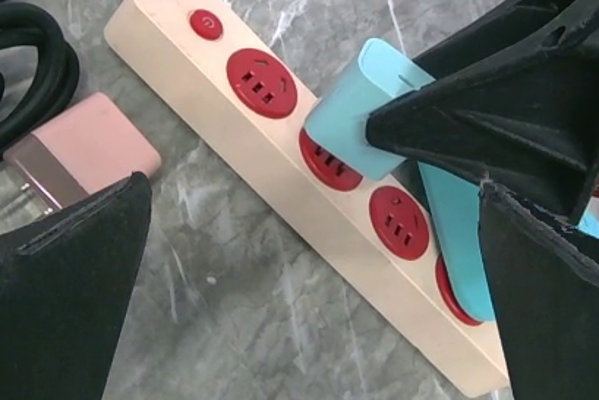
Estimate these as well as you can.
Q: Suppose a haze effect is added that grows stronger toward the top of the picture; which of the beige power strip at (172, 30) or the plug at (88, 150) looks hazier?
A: The beige power strip.
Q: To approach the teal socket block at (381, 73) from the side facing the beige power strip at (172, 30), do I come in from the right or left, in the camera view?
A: Left.
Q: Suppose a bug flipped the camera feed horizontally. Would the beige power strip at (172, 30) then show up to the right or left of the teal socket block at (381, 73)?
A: Right.
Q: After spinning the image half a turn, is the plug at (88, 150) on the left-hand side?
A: No.
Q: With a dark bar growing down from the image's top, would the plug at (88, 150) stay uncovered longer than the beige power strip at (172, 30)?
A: Yes.
